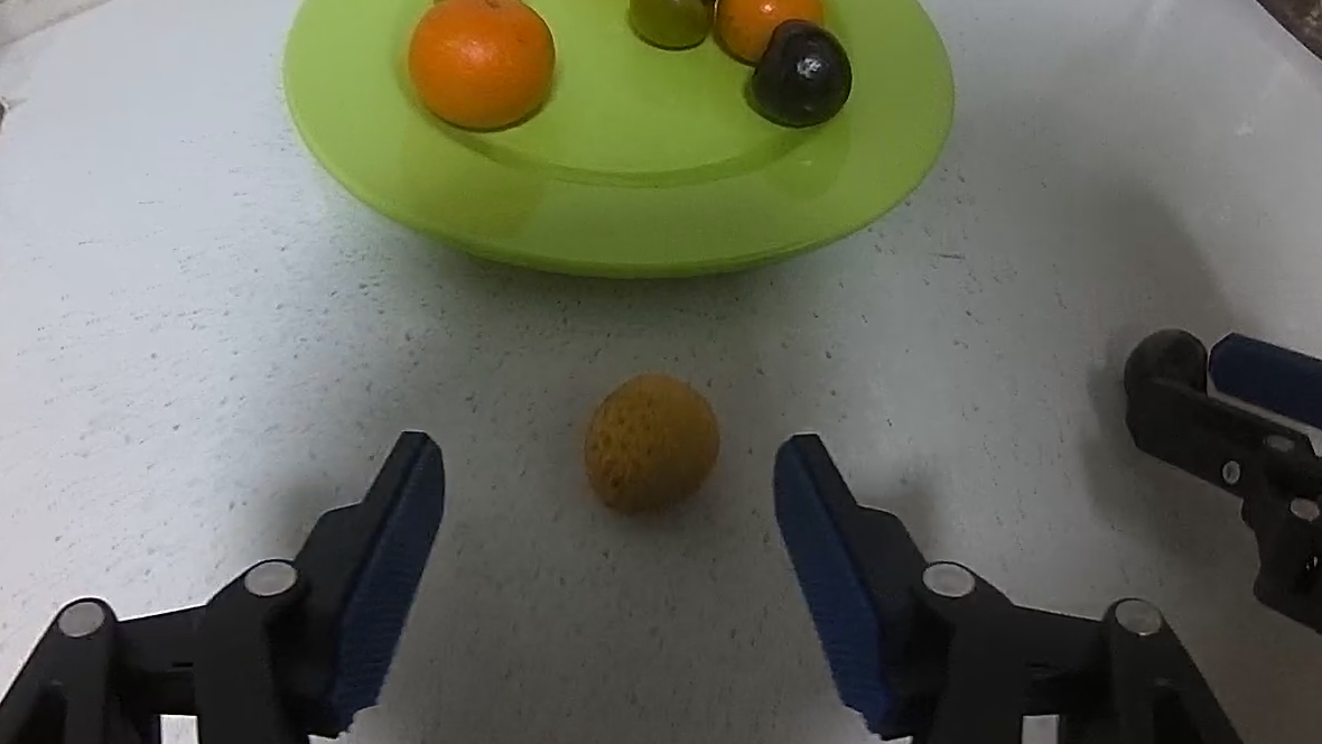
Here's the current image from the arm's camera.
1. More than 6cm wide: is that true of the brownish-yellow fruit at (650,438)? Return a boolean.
False
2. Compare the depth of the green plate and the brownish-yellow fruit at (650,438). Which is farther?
The green plate
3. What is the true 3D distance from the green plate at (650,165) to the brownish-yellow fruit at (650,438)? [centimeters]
8.8cm
